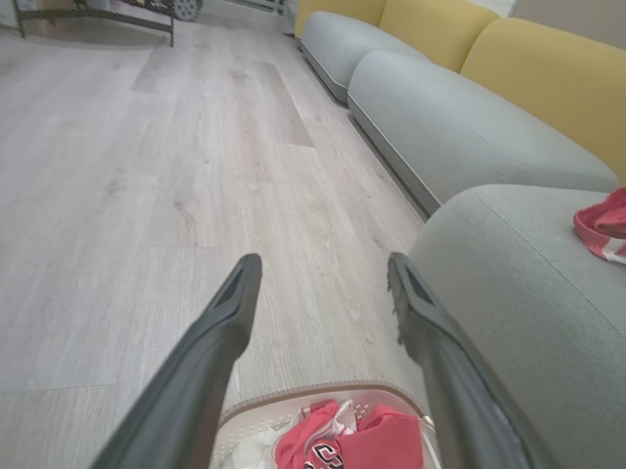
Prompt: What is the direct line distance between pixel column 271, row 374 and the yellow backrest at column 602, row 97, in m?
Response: About 1.378m.

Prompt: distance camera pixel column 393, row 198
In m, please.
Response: Roughly 1.125m.

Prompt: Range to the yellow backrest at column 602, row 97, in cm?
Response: That's 100.8cm.

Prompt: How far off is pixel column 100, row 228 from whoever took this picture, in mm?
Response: 730mm.

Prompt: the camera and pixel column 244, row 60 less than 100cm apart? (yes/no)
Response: no

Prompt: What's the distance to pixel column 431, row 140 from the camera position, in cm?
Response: Roughly 100.7cm from the viewpoint.

